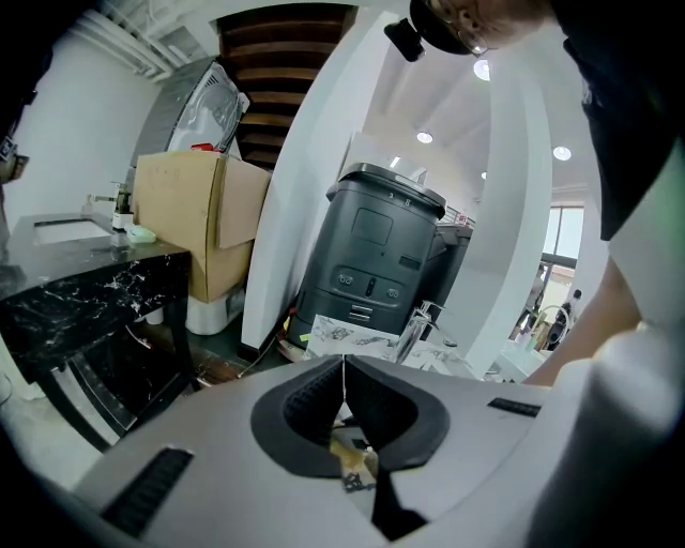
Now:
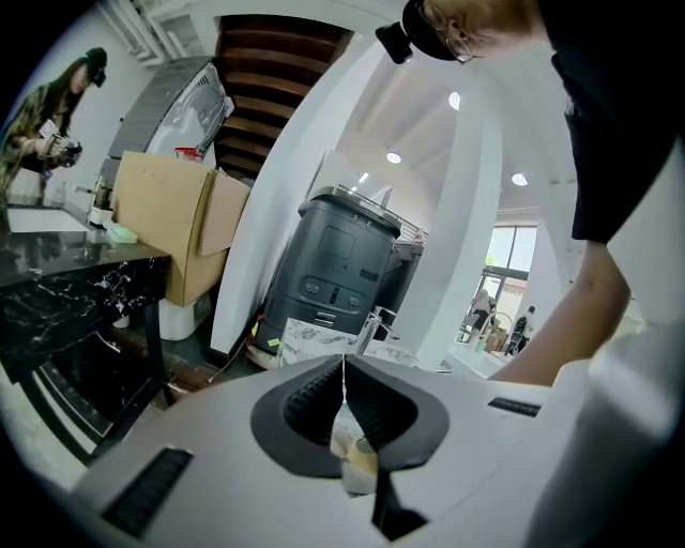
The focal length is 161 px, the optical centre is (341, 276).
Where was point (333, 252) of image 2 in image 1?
[368, 237]
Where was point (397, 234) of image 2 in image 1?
[441, 214]
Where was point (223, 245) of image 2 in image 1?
[245, 237]
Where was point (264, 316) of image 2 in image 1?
[296, 309]
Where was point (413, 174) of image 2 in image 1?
[447, 154]
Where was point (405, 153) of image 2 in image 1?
[436, 132]
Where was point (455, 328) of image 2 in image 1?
[510, 324]
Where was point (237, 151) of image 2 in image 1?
[260, 146]
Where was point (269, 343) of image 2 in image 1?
[300, 337]
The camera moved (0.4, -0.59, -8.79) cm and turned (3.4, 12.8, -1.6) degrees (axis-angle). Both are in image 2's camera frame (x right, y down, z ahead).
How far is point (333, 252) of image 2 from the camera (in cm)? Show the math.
Same point in image 1: (368, 237)
Lens distortion: small
Without the rotation = (368, 237) rotated by (-3.4, -12.8, 1.6) degrees = (333, 248)
Shift in y = 248 − 252 = -4 px, too small to triangulate
Estimated depth ≈ 76.4 cm
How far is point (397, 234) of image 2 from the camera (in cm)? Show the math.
Same point in image 1: (441, 214)
Lens distortion: too large to triangulate
Estimated depth ≈ 86.5 cm
